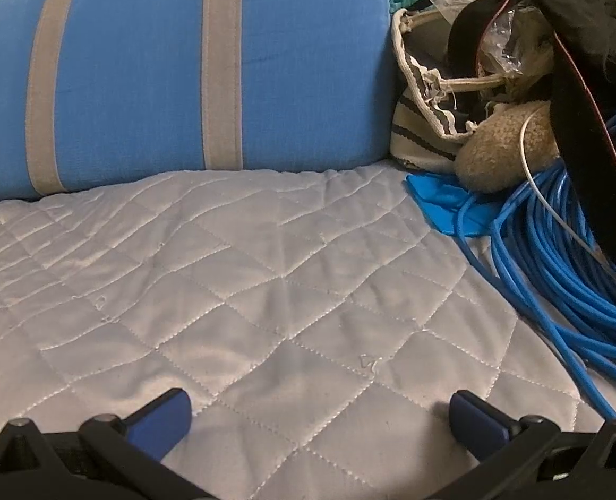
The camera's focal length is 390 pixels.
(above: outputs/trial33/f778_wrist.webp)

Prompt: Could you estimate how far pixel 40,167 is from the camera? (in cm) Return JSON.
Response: {"answer_cm": 37}

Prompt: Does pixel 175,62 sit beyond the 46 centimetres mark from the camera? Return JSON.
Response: {"answer": false}

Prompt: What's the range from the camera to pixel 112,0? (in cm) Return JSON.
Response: {"answer_cm": 34}

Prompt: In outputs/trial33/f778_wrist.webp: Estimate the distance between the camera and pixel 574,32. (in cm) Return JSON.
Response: {"answer_cm": 26}

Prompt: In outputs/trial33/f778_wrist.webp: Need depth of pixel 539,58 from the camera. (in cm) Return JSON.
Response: {"answer_cm": 31}

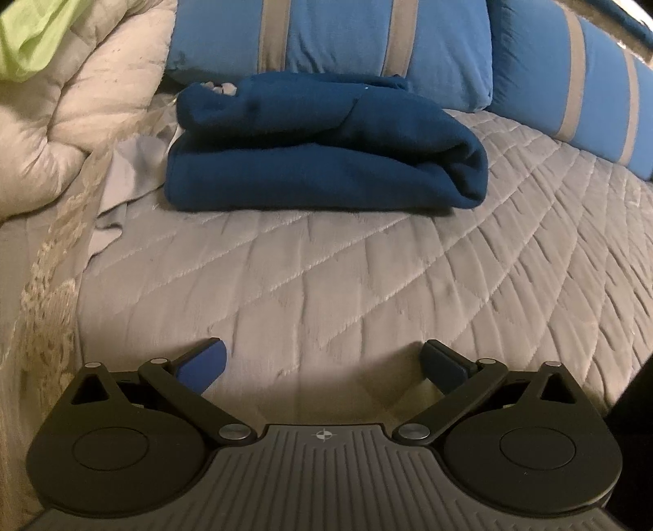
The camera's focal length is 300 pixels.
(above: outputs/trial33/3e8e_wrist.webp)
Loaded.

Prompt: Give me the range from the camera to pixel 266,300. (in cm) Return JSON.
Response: {"answer_cm": 16}

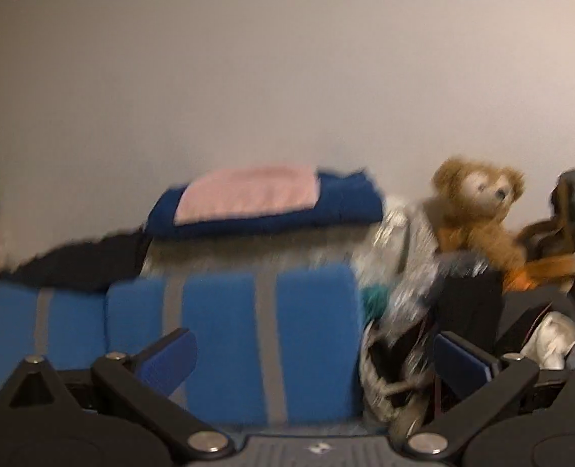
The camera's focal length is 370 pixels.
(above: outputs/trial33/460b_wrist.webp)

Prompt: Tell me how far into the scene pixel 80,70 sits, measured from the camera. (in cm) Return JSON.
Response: {"answer_cm": 100}

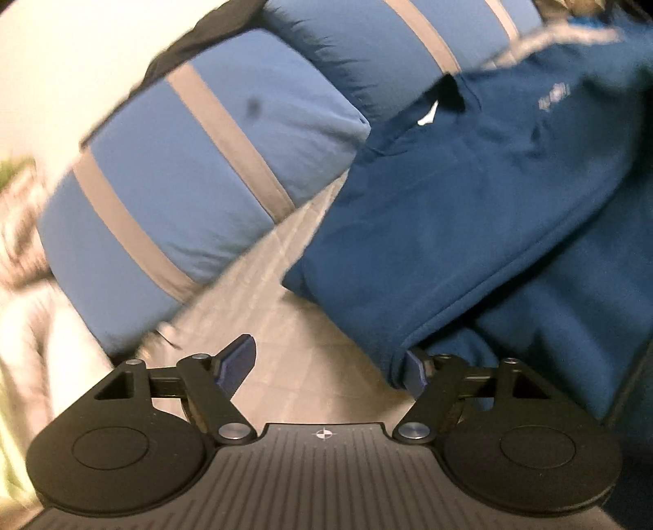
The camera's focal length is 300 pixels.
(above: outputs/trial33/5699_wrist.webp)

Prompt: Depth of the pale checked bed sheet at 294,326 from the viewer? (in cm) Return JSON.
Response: {"answer_cm": 28}

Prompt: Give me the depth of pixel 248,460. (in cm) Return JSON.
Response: {"answer_cm": 5}

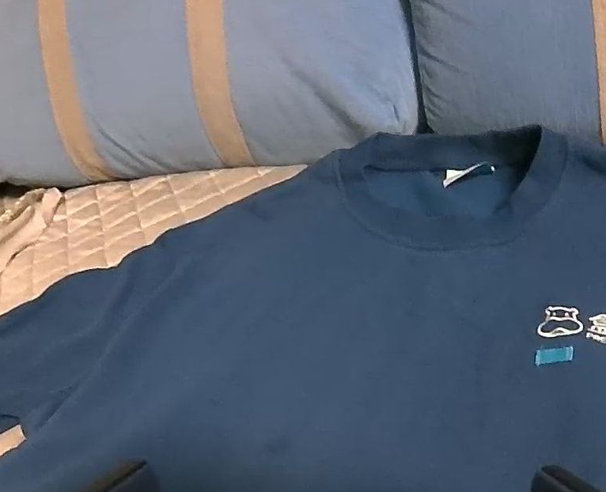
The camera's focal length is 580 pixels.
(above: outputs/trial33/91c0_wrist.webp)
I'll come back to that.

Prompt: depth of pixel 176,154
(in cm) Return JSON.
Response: {"answer_cm": 61}

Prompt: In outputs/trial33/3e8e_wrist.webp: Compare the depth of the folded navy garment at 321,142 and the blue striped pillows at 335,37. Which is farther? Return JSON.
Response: {"answer": "blue striped pillows"}

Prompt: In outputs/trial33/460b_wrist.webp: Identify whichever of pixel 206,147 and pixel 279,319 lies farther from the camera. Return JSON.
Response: {"answer": "pixel 206,147"}

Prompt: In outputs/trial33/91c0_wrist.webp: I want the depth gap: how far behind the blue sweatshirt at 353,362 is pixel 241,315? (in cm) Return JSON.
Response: {"answer_cm": 7}

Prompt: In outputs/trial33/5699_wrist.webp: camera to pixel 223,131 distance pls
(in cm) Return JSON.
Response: {"answer_cm": 37}

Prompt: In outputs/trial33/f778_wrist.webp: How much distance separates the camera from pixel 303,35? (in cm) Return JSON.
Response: {"answer_cm": 37}

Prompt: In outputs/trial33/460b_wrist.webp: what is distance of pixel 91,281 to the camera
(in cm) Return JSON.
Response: {"answer_cm": 81}

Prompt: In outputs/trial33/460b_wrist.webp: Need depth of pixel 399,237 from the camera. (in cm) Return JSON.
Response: {"answer_cm": 83}

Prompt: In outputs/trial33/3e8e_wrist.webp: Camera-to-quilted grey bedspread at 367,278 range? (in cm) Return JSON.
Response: {"answer_cm": 17}

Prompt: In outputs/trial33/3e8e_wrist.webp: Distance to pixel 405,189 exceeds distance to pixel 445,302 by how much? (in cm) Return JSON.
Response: {"answer_cm": 3}

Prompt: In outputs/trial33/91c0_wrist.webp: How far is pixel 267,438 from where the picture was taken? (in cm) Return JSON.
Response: {"answer_cm": 29}

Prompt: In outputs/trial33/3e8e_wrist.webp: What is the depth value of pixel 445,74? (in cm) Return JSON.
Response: {"answer_cm": 38}

